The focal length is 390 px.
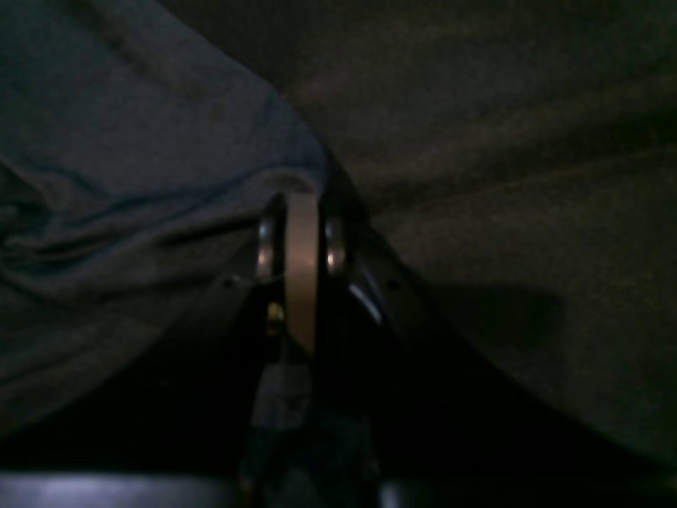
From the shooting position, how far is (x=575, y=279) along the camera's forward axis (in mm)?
134

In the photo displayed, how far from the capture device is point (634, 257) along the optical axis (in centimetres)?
13.2

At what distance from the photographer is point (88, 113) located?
0.509ft

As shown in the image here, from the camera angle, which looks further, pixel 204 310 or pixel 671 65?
pixel 671 65

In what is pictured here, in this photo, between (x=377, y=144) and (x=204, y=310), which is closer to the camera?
(x=204, y=310)

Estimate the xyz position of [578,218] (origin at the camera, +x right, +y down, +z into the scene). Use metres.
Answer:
(0.080, -0.012, 0.135)

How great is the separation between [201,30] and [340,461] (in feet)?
0.568

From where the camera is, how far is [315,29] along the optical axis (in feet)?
0.496

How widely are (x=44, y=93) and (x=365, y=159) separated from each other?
14.2cm

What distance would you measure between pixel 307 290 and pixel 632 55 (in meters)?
0.134

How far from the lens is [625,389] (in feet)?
0.430

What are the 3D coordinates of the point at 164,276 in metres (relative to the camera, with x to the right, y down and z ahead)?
(-0.066, 0.008, 0.142)

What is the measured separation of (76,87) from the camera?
157 millimetres

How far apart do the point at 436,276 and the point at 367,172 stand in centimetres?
4.6

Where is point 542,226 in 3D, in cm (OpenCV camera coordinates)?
(6.9, -0.9, 13.7)

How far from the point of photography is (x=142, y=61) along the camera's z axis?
0.152 meters

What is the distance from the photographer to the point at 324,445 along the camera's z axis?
5.12 inches

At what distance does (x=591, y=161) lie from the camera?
13.4 cm

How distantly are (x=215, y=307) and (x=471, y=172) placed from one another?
10.5cm

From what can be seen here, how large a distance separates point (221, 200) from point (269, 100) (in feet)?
0.137
